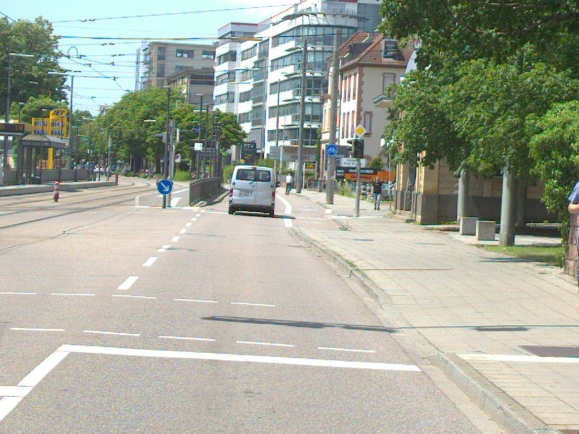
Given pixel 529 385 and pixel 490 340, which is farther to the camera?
pixel 490 340

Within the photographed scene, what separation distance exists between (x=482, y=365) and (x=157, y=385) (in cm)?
281

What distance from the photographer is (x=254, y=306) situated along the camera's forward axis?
67.7ft

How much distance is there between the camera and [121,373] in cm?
1351

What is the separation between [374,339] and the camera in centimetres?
1764

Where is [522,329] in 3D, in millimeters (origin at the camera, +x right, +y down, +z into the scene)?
(2303, 1103, 18832)

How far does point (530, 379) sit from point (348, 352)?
2772mm

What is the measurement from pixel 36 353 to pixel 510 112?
104 feet

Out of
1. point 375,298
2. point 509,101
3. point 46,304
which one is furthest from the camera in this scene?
point 509,101

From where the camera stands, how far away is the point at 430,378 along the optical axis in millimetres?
14294

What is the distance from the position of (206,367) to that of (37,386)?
1990mm

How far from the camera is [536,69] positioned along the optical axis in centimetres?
4355

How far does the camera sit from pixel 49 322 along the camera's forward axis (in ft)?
56.6

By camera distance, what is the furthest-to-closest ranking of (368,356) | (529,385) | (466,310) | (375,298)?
(375,298), (466,310), (368,356), (529,385)

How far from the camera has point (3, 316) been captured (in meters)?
17.7

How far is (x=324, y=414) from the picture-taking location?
462 inches

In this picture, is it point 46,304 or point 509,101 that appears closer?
point 46,304

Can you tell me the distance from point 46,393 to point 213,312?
735 cm

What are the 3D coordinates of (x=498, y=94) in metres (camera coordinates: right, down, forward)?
(4.97, -2.89, 45.44)

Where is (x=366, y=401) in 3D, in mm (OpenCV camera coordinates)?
(505, 1203, 12507)

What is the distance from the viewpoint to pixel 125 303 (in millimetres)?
19697

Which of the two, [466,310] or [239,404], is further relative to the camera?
[466,310]

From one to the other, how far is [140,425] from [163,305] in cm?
896
